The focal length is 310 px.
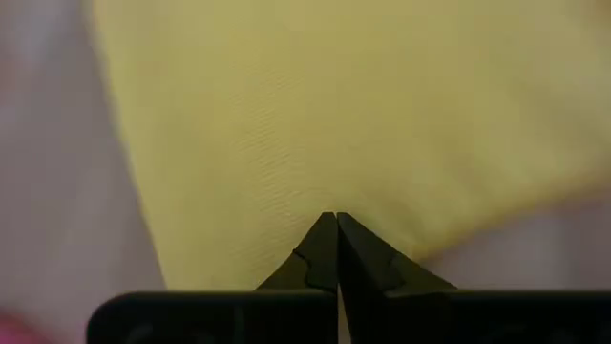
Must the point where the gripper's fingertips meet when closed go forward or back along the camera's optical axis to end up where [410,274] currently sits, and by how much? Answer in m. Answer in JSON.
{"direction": "back", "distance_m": 0.046}

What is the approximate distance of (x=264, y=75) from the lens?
0.448 ft

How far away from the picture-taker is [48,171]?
0.450 feet

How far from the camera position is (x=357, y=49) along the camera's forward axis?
5.30 inches

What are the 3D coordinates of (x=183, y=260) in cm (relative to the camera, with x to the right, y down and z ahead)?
(-4.8, 3.3, 12.0)

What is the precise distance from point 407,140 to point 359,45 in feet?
0.157

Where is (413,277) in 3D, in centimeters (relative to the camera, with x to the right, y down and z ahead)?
(2.1, 2.1, 6.3)

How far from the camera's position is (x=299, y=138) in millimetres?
128

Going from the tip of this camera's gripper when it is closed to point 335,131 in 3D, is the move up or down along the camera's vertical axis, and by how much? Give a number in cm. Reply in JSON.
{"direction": "up", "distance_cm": 3.7}

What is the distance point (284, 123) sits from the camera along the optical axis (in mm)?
131

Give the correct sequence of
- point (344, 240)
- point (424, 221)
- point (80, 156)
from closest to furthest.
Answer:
point (344, 240)
point (424, 221)
point (80, 156)

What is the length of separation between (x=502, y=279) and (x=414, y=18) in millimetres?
111

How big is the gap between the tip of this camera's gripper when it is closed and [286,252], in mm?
23

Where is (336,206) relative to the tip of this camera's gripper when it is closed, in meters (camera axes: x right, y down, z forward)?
(0.001, -0.007, 0.011)

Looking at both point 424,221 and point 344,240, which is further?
point 424,221

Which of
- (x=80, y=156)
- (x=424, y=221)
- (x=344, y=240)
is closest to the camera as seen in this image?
(x=344, y=240)

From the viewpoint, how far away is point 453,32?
132mm

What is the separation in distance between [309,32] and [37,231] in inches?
5.74

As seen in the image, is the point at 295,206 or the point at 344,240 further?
the point at 295,206

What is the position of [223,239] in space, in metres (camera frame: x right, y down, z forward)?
(-0.033, 0.025, 0.121)

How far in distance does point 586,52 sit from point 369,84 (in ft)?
0.289

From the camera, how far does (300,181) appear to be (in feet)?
0.408

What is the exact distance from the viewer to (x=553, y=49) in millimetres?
126

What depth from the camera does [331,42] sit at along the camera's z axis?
0.137 metres

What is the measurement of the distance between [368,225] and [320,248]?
1.79 inches

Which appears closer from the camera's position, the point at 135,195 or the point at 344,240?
the point at 344,240

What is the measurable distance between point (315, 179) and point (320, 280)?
0.065 metres
